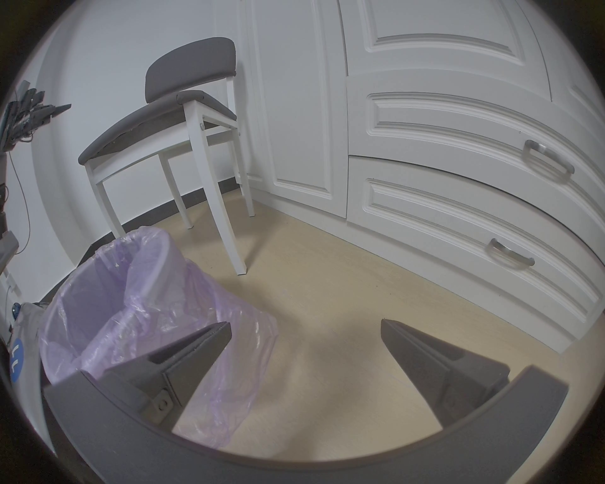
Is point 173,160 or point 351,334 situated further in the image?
point 173,160

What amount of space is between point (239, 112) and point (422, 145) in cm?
73.3

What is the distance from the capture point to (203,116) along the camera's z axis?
0.813 feet

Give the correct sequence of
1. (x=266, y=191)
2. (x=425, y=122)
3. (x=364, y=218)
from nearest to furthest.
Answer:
1. (x=425, y=122)
2. (x=364, y=218)
3. (x=266, y=191)

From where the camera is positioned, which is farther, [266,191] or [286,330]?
[266,191]

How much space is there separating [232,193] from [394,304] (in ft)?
3.782

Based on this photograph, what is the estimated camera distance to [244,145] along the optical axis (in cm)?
68.1

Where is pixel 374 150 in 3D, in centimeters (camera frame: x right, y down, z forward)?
(15.6, -19.7, 30.5)

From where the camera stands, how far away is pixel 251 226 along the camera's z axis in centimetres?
66.6

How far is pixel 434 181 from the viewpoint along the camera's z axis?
0.809 feet

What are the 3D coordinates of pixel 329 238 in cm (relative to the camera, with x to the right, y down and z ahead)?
(9.2, -1.4, 54.3)

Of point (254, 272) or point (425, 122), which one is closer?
point (425, 122)

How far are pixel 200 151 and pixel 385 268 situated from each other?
0.504 meters

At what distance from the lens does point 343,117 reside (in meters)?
0.315

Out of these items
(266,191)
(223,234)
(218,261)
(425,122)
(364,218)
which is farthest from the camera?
(266,191)

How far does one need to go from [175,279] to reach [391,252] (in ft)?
1.482

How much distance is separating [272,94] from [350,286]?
2.061ft

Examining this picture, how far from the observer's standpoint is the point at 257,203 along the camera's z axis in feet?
2.847

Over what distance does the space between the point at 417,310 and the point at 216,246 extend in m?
0.632

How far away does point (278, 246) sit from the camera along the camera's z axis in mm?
533

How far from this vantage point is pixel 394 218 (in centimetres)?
35.1

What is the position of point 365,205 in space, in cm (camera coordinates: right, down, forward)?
(16.0, -9.4, 39.6)

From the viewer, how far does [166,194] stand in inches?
33.01
